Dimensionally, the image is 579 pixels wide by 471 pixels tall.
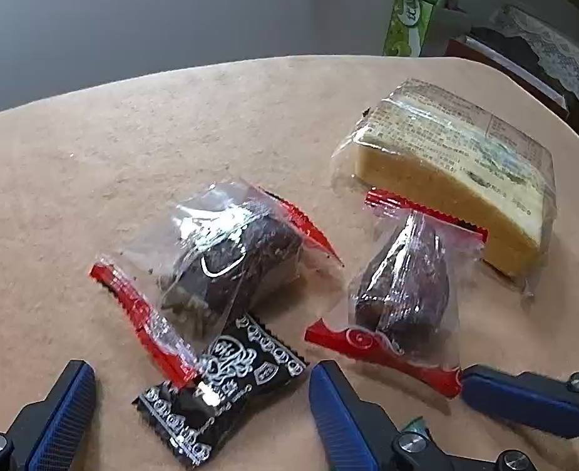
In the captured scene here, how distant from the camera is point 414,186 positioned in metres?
0.182

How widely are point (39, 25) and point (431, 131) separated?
1.987ft

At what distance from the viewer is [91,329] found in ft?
0.381

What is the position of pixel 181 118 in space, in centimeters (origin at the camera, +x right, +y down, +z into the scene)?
(-6.1, -7.0, 21.2)

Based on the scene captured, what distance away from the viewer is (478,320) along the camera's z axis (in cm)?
15.2

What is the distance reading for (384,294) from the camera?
117mm

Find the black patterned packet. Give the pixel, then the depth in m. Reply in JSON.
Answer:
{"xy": [221, 389], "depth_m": 0.105}

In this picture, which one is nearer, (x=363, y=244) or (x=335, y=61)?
(x=363, y=244)

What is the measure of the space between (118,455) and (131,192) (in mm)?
115

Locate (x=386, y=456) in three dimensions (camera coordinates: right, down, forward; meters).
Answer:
(0.024, 0.048, 0.074)

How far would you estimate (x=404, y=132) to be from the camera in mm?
183

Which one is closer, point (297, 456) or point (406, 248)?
point (297, 456)

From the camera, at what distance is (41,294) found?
120 millimetres

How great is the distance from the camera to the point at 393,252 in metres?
0.130

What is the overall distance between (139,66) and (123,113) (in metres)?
0.497

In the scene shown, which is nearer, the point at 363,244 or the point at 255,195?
the point at 255,195

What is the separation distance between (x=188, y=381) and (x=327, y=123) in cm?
18.1

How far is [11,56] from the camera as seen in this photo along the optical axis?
1.505ft
